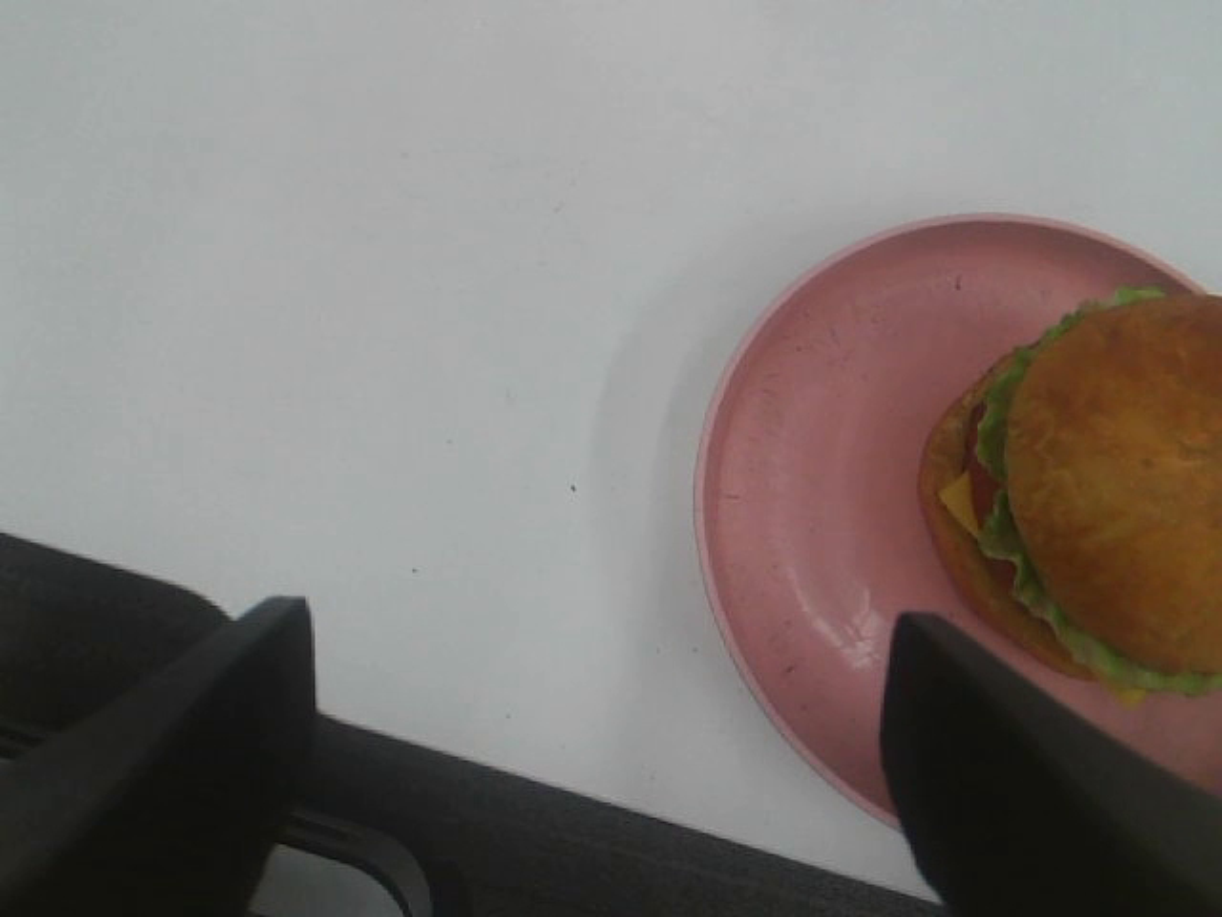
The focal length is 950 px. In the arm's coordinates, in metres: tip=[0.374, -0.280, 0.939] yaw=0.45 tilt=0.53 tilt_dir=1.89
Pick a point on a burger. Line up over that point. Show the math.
Burger: at (1117, 476)
Going straight down, the gripper lands at: (549, 612)
Gap right in the image ≈ 0.136 m
Gap up in the image ≈ 0.038 m
Image right, in the arm's axes = (cos(yaw), sin(yaw)) = (cos(0.45), sin(0.45)) = (0.900, 0.435)
Image up, in the arm's axes = (-sin(yaw), cos(yaw)) = (-0.435, 0.900)
Move = gap right * image right + gap up * image up = 0.136 * (0.900, 0.435) + 0.038 * (-0.435, 0.900) = (0.106, 0.093) m
Goal = tip + move = (0.374, -0.280) + (0.106, 0.093) = (0.480, -0.187) m
Distance to move = sqrt(0.106^2 + 0.093^2) = 0.141 m
Already lined up (within 0.02 m)? 0.141 >= 0.02, so no
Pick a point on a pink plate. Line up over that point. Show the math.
Pink plate: at (821, 476)
Going straight down, the gripper lands at: (549, 612)
Gap right in the image ≈ 0.090 m
Gap up in the image ≈ 0.046 m
Image right, in the arm's axes = (cos(yaw), sin(yaw)) = (cos(0.45), sin(0.45)) = (0.900, 0.435)
Image up, in the arm's axes = (-sin(yaw), cos(yaw)) = (-0.435, 0.900)
Move = gap right * image right + gap up * image up = 0.090 * (0.900, 0.435) + 0.046 * (-0.435, 0.900) = (0.061, 0.081) m
Goal = tip + move = (0.374, -0.280) + (0.061, 0.081) = (0.435, -0.199) m
Distance to move = sqrt(0.061^2 + 0.081^2) = 0.101 m
Already lined up (within 0.02 m)? 0.101 >= 0.02, so no
